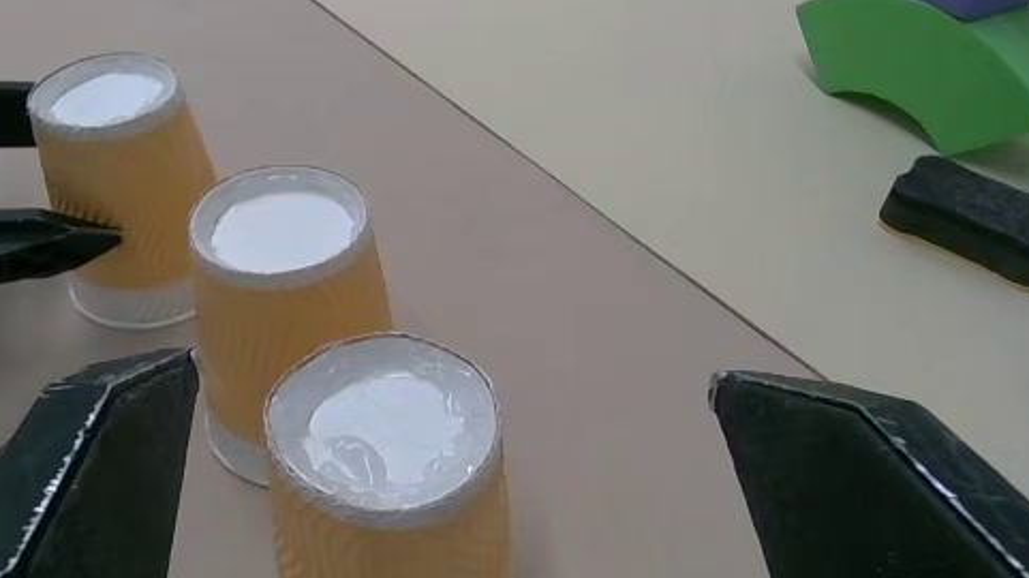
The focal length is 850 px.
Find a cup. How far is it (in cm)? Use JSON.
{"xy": [120, 144], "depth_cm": 28.3}
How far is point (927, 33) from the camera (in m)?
0.383
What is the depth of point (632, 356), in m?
0.318
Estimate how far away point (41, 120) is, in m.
0.281
